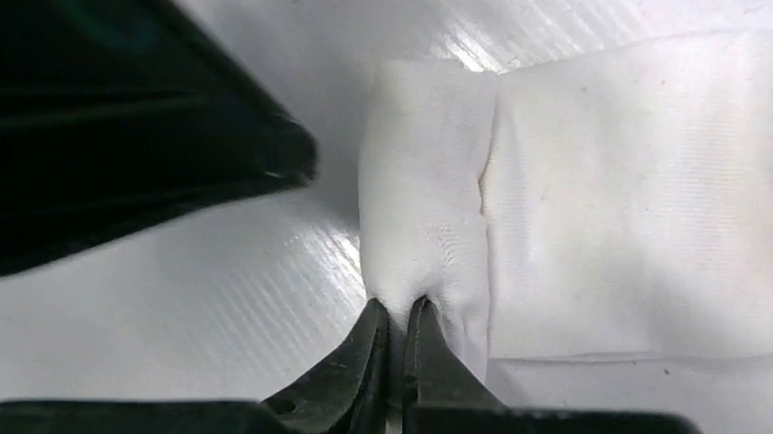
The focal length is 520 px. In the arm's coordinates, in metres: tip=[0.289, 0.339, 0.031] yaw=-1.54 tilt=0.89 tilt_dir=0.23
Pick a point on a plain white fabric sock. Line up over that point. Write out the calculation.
Plain white fabric sock: at (650, 194)
Where the gripper would land: (418, 304)
Gap right in the picture ≈ 0.069 m
Gap up in the picture ≈ 0.034 m
Picture right, in the arm's axes = (cos(yaw), sin(yaw)) = (cos(-1.54), sin(-1.54)) = (0.031, -1.000)
Picture up, in the arm's axes = (-sin(yaw), cos(yaw)) = (1.000, 0.031)
Move = gap right × picture right + gap up × picture up = 0.069 × (0.031, -1.000) + 0.034 × (1.000, 0.031) = (0.036, -0.068) m
Target = tip + move = (0.289, 0.339) + (0.036, -0.068) = (0.325, 0.271) m
Length of the move = √(0.036² + (-0.068)²) = 0.077 m
Lined up before the move (within 0.02 m)? 0.077 ≥ 0.02, so no
